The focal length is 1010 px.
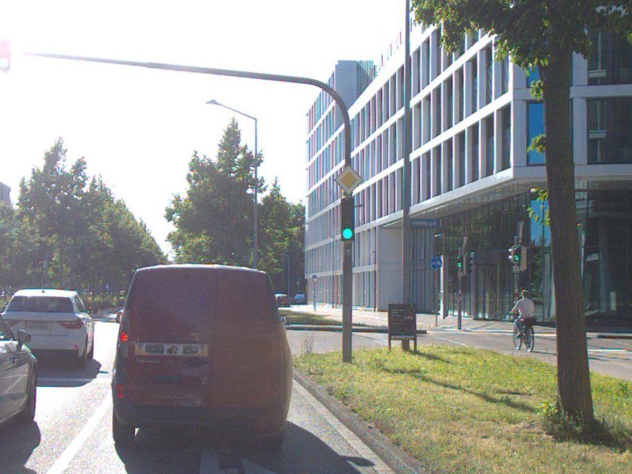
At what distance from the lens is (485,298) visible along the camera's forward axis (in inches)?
2227

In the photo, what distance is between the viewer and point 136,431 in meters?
9.99

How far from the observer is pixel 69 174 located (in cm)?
6319

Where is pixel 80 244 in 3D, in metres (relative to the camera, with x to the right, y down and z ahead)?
(-15.72, 0.44, 66.27)

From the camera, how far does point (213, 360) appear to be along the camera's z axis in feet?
30.8

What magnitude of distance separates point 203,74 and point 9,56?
381 centimetres

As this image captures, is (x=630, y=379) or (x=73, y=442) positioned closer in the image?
(x=73, y=442)

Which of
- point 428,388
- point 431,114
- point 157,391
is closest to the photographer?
point 157,391

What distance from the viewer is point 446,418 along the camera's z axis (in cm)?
1115

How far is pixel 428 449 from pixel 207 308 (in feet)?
7.77

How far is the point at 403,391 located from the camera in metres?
14.1

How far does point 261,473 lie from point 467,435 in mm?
2309

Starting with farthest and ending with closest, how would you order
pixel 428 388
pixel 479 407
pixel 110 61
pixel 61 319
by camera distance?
pixel 110 61, pixel 61 319, pixel 428 388, pixel 479 407

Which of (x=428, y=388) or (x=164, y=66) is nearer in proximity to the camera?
(x=428, y=388)

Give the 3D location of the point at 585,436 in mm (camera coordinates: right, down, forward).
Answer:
(2636, 1874, 10078)

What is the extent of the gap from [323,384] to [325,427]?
13.4 feet

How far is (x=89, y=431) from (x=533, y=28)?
238 inches

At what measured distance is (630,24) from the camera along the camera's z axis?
33.8 feet

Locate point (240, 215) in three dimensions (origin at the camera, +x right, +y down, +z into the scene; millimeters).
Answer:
(-4822, -1295, 63821)

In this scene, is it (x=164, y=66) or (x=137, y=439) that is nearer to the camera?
(x=137, y=439)

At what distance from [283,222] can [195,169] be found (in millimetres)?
6589

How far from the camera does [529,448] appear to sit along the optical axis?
9223mm

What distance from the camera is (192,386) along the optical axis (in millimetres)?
9382
